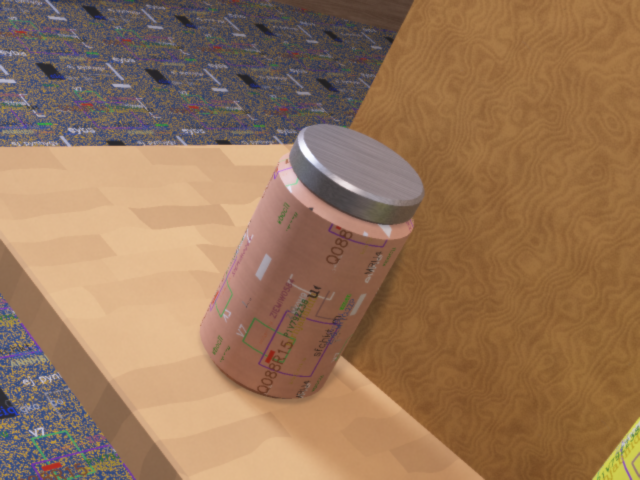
How far away from the viewer does the jar seen at (x=310, y=261) sit? Answer in a sentence.
I'd estimate 0.539 meters.
Distance of the point at (x=492, y=473) relative to the jar seen at (x=310, y=261)? Tell me briefly.
Close to 0.167 meters.
depth of the point at (x=186, y=78)
Tell me briefly.
Depth: 2.997 meters.
Which is nearer in depth, the point at (x=10, y=80) or the point at (x=528, y=457)? Answer in a sentence.
It looks like the point at (x=528, y=457) is nearer.
